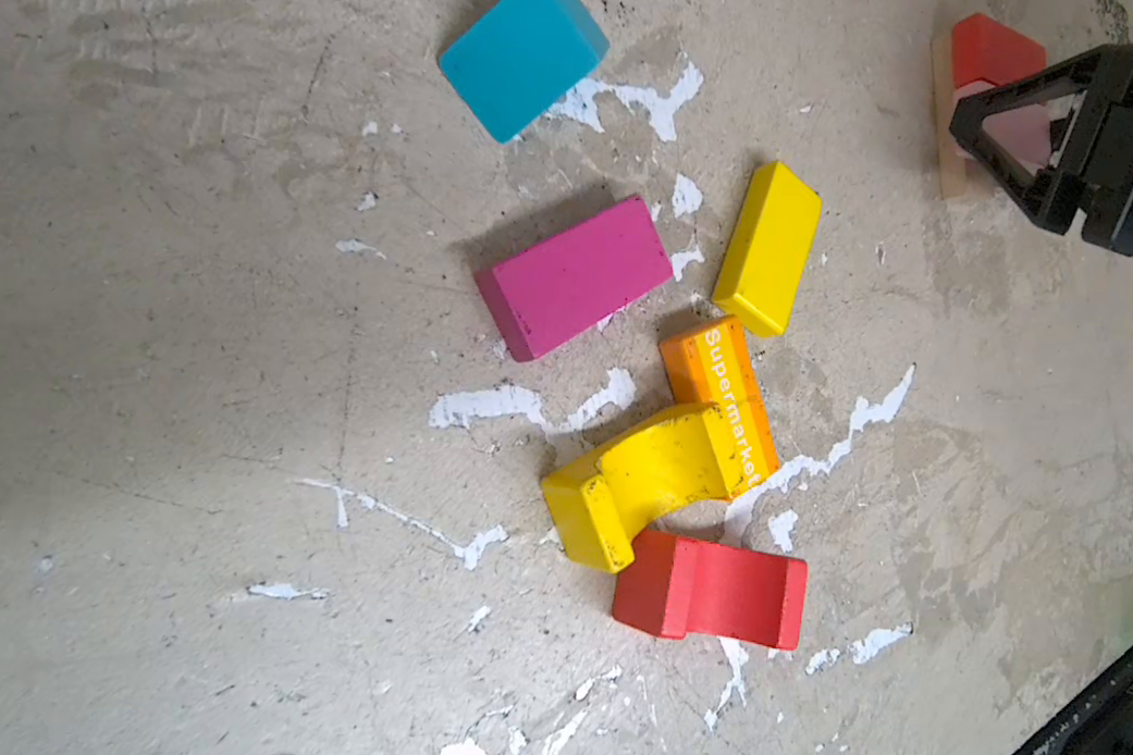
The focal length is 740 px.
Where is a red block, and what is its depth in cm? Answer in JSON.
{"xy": [693, 588], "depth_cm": 23.8}
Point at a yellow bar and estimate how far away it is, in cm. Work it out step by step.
Pixel: (780, 212)
Endpoints: (745, 326), (794, 175)
Apparent size = sqrt((794 - 745)^2 + (326 - 175)^2) = 159 px
True size: about 6.1 cm
Depth = focal length * true size / apparent size = 740 * 6.1 / 159 = 28.4 cm
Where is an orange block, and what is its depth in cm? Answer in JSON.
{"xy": [709, 361], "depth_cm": 26.2}
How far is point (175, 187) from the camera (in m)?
0.183
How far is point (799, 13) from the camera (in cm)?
31.5
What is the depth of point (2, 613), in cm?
16.2
